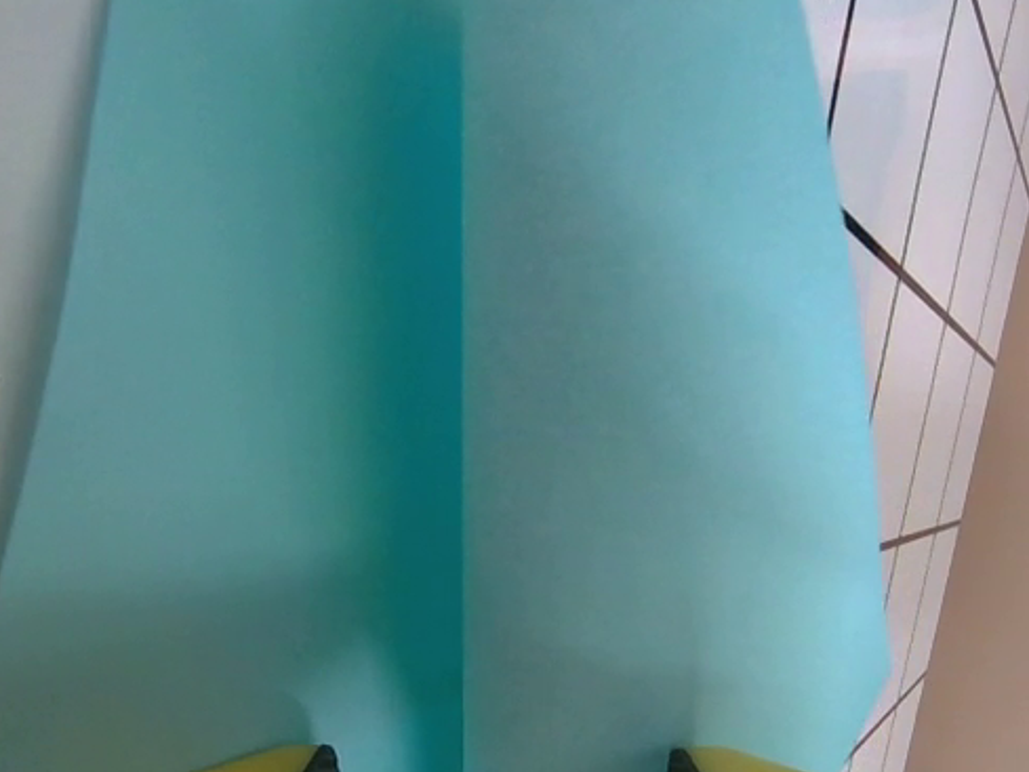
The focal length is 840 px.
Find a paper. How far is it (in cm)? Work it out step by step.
Pixel: (533, 396)
Edge pixels: (28, 475), (872, 475)
Size in the image = 872 - 28 = 844 px
True size ≈ 8.8 cm
Distance = focal length × true size / size in the image = 840 × 8.8 / 844 = 8.8 cm
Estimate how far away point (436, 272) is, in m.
0.100
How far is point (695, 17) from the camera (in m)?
0.081
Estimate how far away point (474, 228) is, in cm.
8.3
